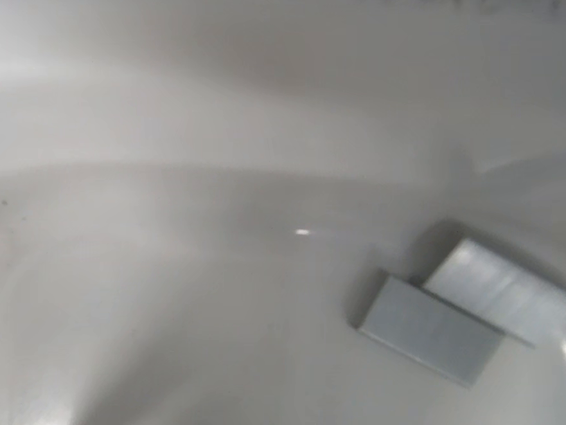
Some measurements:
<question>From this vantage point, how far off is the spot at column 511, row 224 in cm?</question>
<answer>The spot at column 511, row 224 appears at a camera distance of 10 cm.</answer>
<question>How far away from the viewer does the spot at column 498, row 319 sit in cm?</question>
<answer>From the viewpoint of this photo, the spot at column 498, row 319 is 10 cm away.</answer>
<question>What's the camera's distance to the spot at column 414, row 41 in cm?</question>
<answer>The photo places the spot at column 414, row 41 at a depth of 10 cm.</answer>
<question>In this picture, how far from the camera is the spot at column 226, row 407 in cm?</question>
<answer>From the look of it, the spot at column 226, row 407 is 9 cm from the camera.</answer>
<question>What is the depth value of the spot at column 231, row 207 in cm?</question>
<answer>The range from the camera to the spot at column 231, row 207 is 9 cm.</answer>
